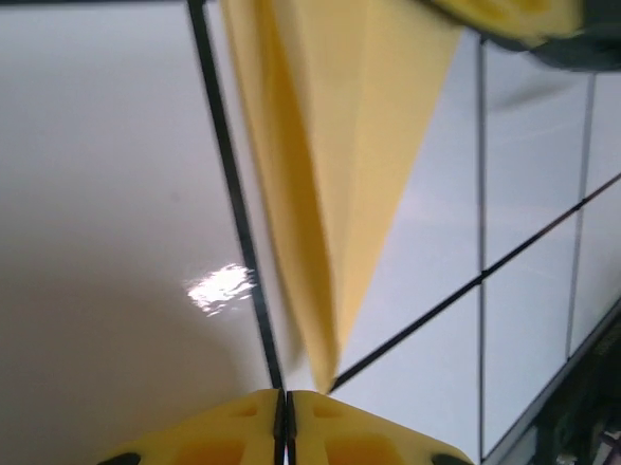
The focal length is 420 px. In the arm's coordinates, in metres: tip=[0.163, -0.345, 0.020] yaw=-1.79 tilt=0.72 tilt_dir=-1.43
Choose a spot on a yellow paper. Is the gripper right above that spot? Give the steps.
Yellow paper: pixel (342, 76)
Going straight down, the gripper lands at: (256, 387)
Gap right in the picture ≈ 0.023 m
Gap up in the picture ≈ 0.074 m
Picture right, in the arm's axes = (cos(yaw), sin(yaw)) = (cos(-1.79), sin(-1.79)) = (-0.217, -0.976)
Picture up, in the arm's axes = (-sin(yaw), cos(yaw)) = (0.976, -0.217)
Move = gap right × picture right + gap up × picture up = 0.023 × (-0.217, -0.976) + 0.074 × (0.976, -0.217) = (0.067, -0.039) m
Goal = tip + move = (0.163, -0.345) + (0.067, -0.039) = (0.230, -0.384) m
Distance to move = √(0.067² + (-0.039)²) = 0.078 m
Lined up (within 0.02 m)? 0.078 ≥ 0.02, so no
